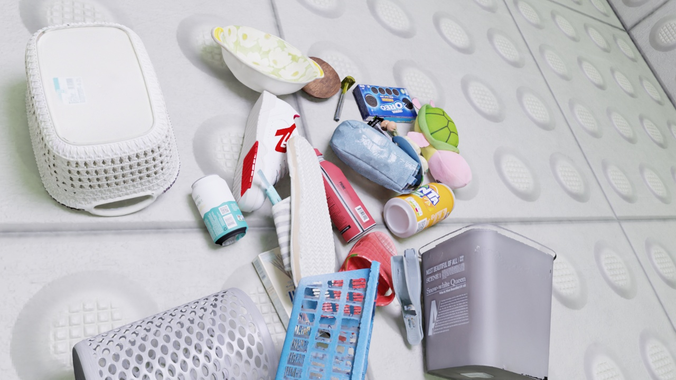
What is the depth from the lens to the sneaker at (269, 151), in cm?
81.9
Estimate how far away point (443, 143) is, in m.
1.02
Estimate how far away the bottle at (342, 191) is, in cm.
86.0
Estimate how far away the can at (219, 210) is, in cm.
73.0
